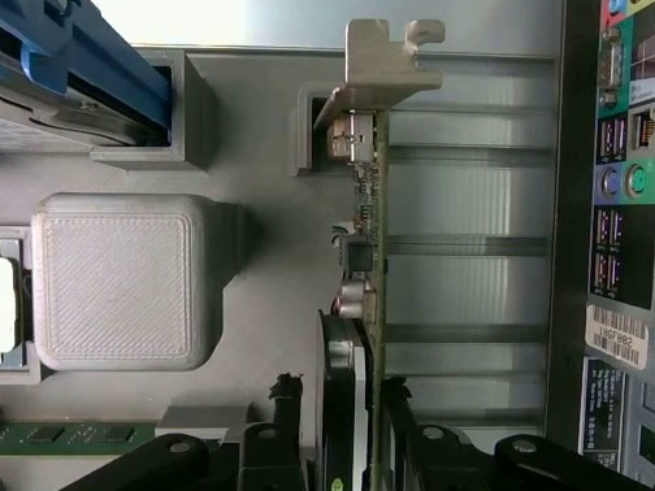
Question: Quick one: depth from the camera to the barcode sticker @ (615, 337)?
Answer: 19.9 cm

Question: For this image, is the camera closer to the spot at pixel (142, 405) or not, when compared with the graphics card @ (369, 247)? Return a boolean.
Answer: false

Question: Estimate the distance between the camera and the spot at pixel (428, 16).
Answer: 21.9 cm

